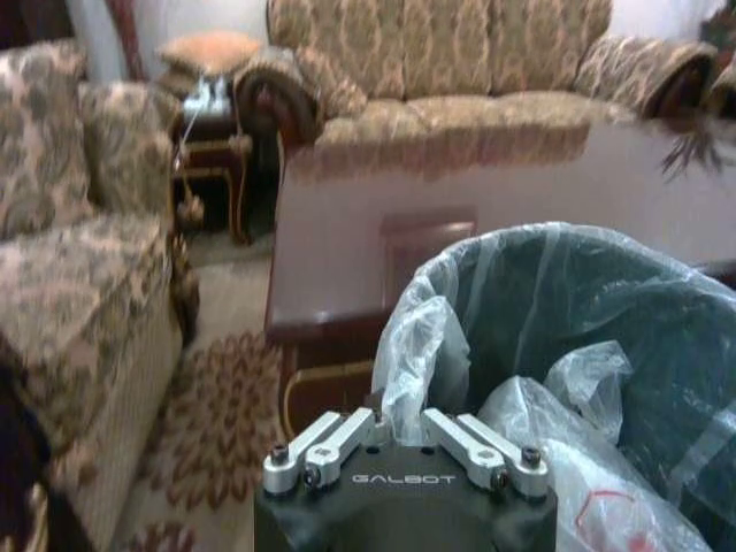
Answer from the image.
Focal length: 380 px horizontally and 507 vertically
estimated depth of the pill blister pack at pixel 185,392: not in this picture
